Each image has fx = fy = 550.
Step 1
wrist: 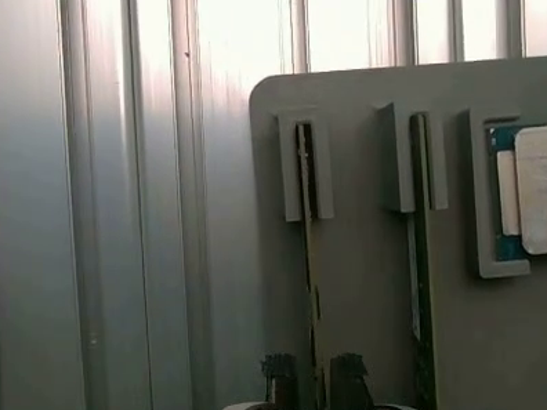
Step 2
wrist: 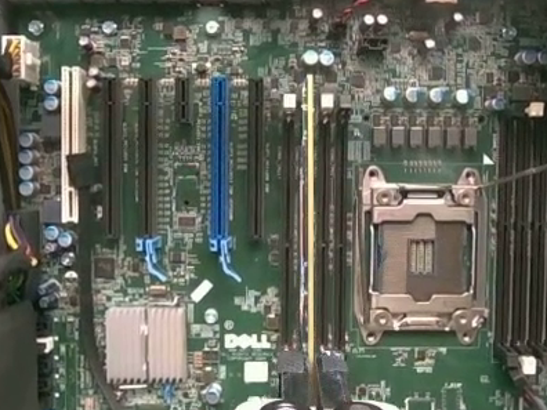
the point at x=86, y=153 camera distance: 29 cm
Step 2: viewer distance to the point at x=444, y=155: 31 cm
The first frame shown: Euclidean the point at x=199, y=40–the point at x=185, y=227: 7 cm
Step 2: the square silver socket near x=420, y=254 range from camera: 31 cm
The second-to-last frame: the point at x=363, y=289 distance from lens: 20 cm
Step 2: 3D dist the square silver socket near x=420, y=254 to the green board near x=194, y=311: 13 cm
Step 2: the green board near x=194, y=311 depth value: 32 cm
